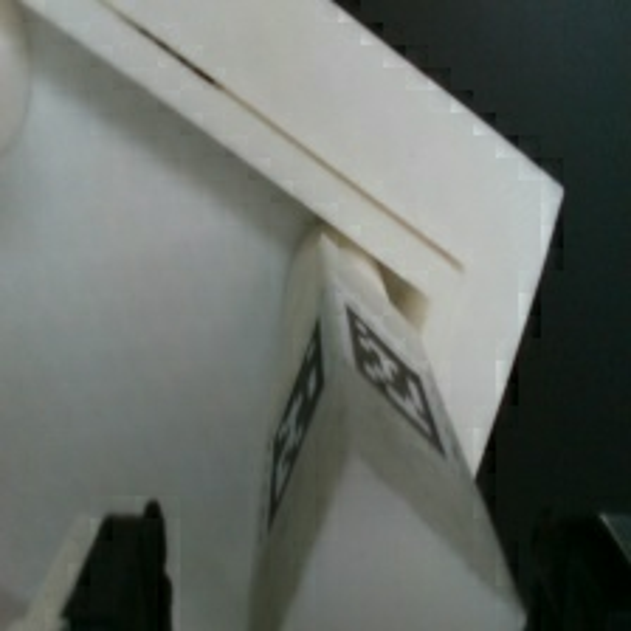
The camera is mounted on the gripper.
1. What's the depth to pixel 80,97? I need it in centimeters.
Estimated at 13.7 cm.
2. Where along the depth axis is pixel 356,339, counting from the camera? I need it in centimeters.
It's 8.9 cm away.
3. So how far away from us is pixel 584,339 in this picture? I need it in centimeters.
Approximately 16.0 cm.
